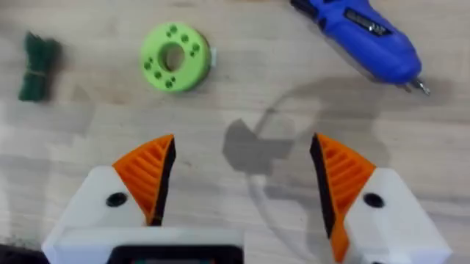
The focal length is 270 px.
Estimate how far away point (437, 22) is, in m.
0.286
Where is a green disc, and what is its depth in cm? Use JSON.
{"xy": [175, 57], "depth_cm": 35.3}
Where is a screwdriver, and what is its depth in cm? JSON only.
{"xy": [363, 37], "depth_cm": 26.5}
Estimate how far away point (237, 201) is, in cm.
34.8
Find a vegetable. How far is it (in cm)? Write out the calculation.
Location: (37, 67)
Edge pixels: (36, 101), (42, 39)
Apparent size = sqrt((42 - 36)^2 + (101 - 39)^2) = 62 px
Physical size: about 8.9 cm
Depth = focal length * physical size / apparent size = 270 * 8.9 / 62 = 38.8 cm
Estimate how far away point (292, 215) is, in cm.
33.4
